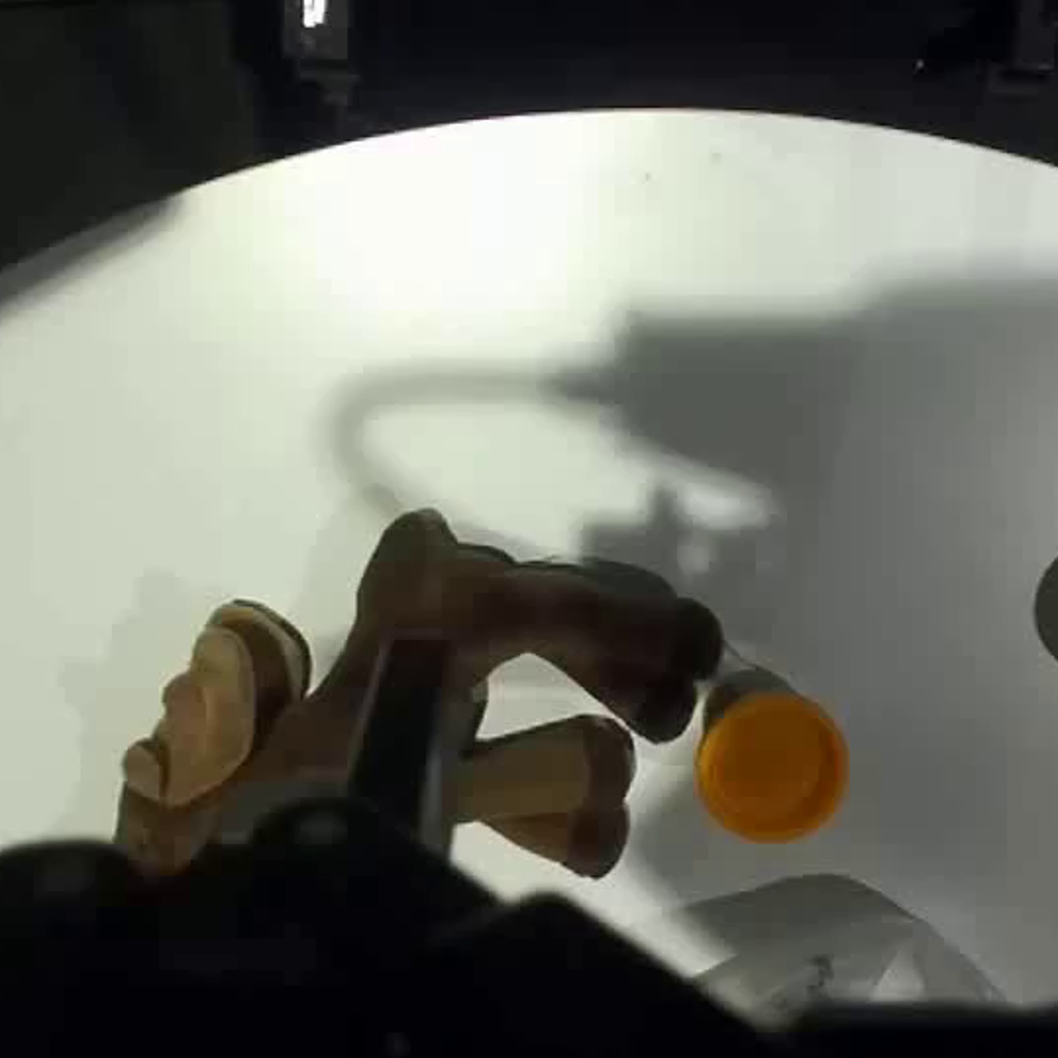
**Question:** For the orange-lidded tub near column 774, row 768 to be kept by the crop, which half of the frame should be trimmed off, right or left?
(A) left
(B) right
**Answer:** (A)

**Question:** Would you need to add to the orange-lidded tub near column 774, row 768's x-coordinate to reach the centre's x?
(A) no
(B) yes
**Answer:** (A)

